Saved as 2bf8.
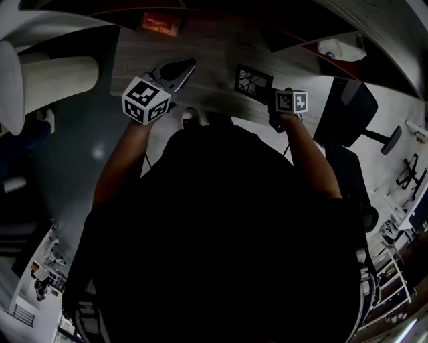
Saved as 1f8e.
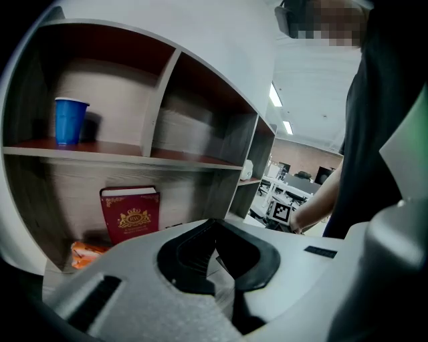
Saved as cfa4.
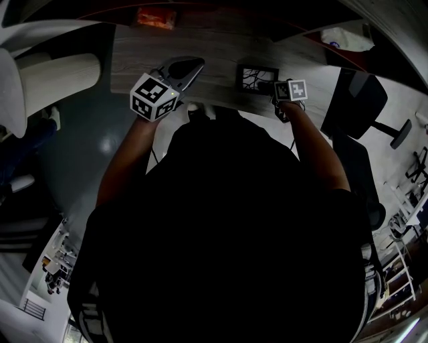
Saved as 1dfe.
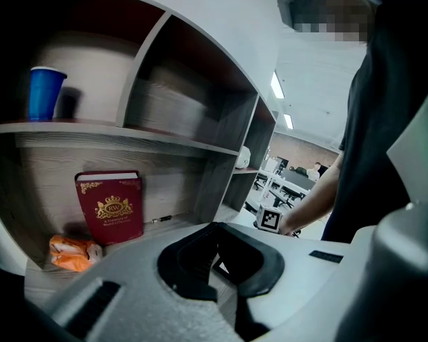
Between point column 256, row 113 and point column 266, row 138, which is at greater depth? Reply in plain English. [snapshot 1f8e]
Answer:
Probably point column 266, row 138.
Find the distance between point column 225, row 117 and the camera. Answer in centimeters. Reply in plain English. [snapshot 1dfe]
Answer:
It's 36.6 cm away.
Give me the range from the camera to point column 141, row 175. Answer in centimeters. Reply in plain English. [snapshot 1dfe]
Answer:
Estimated at 27.6 cm.
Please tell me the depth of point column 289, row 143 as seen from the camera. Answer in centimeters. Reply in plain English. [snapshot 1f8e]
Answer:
Maybe 394.5 cm.
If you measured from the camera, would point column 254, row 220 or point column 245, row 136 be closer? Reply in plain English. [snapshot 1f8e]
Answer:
It's point column 245, row 136.
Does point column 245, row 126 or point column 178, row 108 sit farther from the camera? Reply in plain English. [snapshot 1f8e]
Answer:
Point column 245, row 126 is the farther one.
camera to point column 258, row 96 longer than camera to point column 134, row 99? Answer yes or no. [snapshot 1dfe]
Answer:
yes
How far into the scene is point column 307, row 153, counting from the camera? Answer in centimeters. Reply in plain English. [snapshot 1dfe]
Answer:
352.0 cm, roughly.
